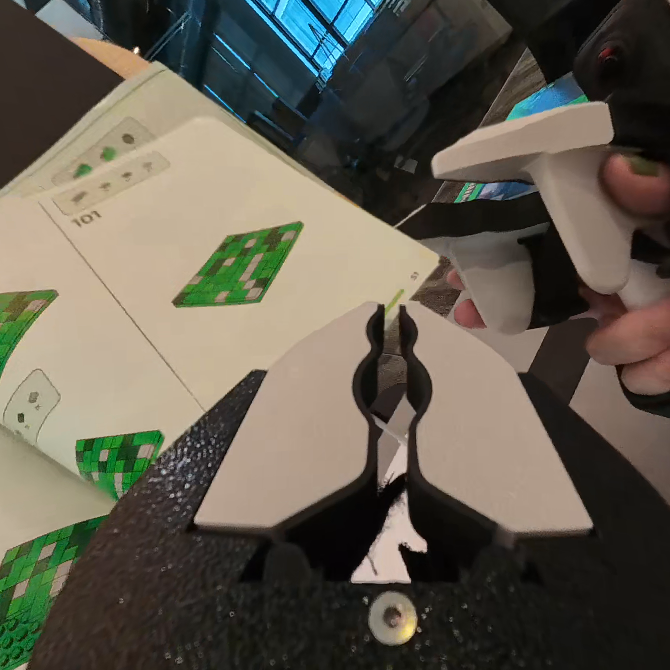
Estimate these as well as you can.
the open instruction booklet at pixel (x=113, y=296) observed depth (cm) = 19
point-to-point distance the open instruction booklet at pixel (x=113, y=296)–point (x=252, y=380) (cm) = 13
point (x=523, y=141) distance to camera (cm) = 11
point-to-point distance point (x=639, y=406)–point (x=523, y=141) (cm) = 12
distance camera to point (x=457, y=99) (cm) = 340
